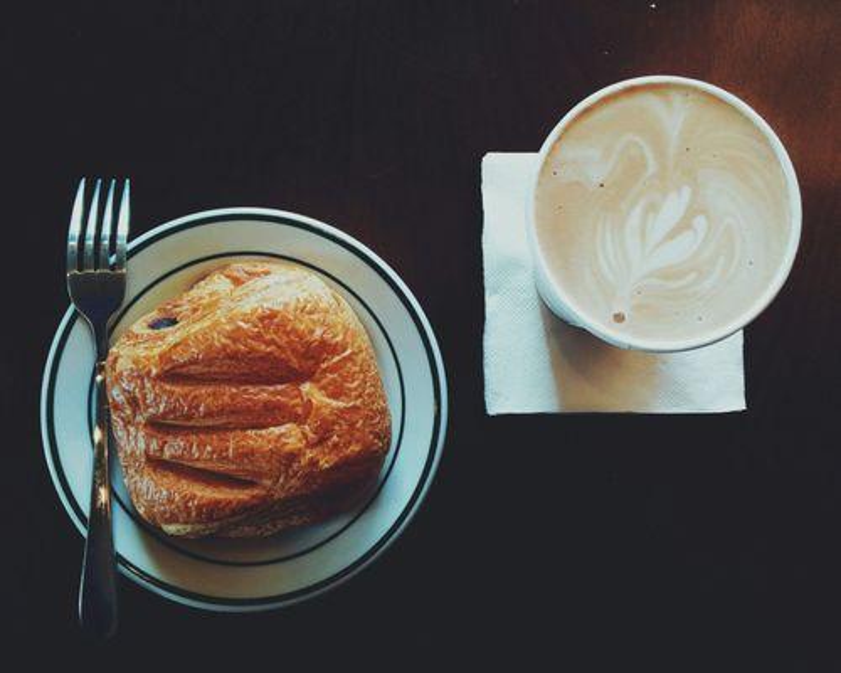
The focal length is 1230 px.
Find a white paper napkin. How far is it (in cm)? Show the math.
Pixel: (572, 352)
Edge pixels: (485, 261), (740, 409)
Apparent size = √((740 − 485)² + (409 − 261)²) = 295 px
Actual size ≈ 12.2 cm
Depth = focal length × actual size / apparent size = 1230 × 12.2 / 295 = 50.9 cm
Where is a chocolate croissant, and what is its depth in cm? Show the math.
Pixel: (248, 404)
Edge pixels: (123, 471), (365, 340)
Apparent size = √((365 − 123)² + (471 − 340)²) = 275 px
Actual size ≈ 10.9 cm
Depth = focal length × actual size / apparent size = 1230 × 10.9 / 275 = 48.8 cm
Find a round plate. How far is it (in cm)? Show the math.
Pixel: (290, 549)
Edge pixels: (195, 606), (317, 222)
Apparent size = √((317 − 195)² + (606 − 222)²) = 403 px
Actual size ≈ 16.6 cm
Depth = focal length × actual size / apparent size = 1230 × 16.6 / 403 = 50.7 cm
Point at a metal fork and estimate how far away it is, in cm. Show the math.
Pixel: (98, 313)
Edge pixels: (98, 182), (101, 636)
Apparent size = √((101 − 98)² + (636 − 182)²) = 454 px
Actual size ≈ 18.7 cm
Depth = focal length × actual size / apparent size = 1230 × 18.7 / 454 = 50.7 cm
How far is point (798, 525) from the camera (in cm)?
54.9
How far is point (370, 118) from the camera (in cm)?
53.2
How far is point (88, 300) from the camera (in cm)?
50.4
